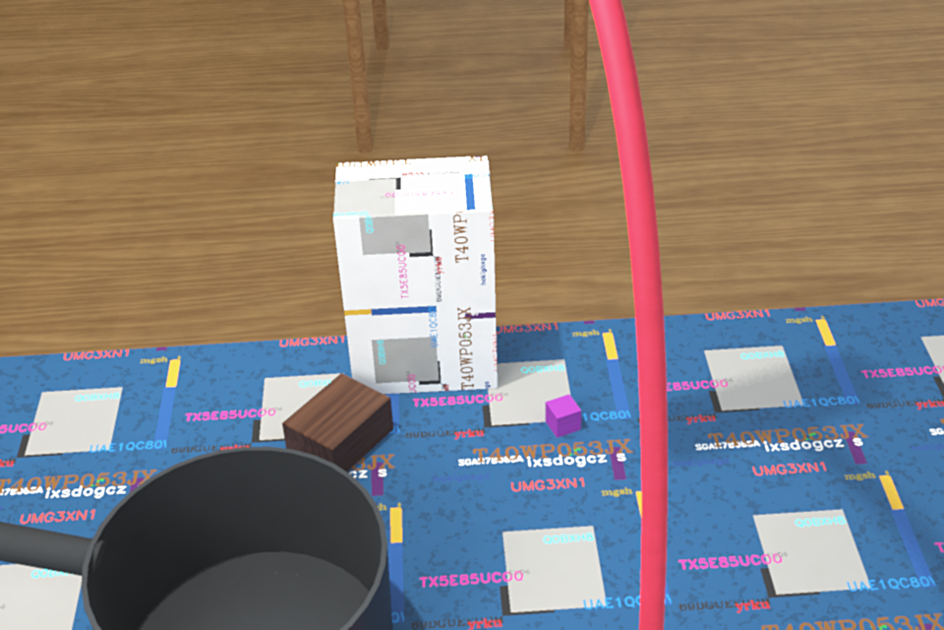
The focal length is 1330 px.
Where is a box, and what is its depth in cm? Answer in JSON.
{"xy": [418, 273], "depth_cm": 91.2}
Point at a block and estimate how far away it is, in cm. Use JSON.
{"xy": [340, 422], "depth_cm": 91.4}
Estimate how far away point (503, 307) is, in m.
2.04
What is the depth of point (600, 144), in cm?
238.4
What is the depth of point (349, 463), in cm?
92.0
